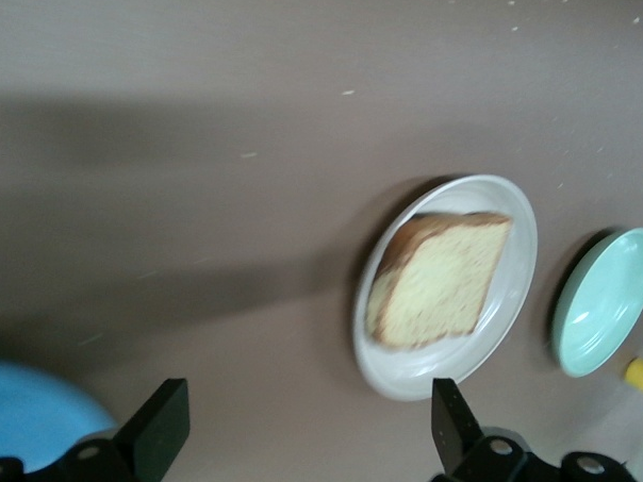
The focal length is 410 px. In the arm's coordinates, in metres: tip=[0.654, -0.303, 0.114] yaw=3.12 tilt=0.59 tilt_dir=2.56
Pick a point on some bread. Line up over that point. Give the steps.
Bread: at (439, 261)
Going straight down, the gripper lands at: (226, 269)
Error right in the image ≈ 0.161 m
Error up in the image ≈ -0.029 m
Image right, in the arm's axes = (cos(yaw), sin(yaw)) = (cos(3.12), sin(3.12)) = (-1.000, 0.022)
Image up, in the arm's axes = (-sin(yaw), cos(yaw)) = (-0.022, -1.000)
Move = error right × image right + error up × image up = 0.161 × (-1.000, 0.022) + (-0.029) × (-0.022, -1.000) = (-0.160, 0.033) m
Target = tip + move = (0.654, -0.303) + (-0.160, 0.033) = (0.494, -0.270) m
Length of the move = √((-0.160)² + 0.033²) = 0.163 m
Lined up already (within 0.02 m)? 0.163 ≥ 0.02, so no
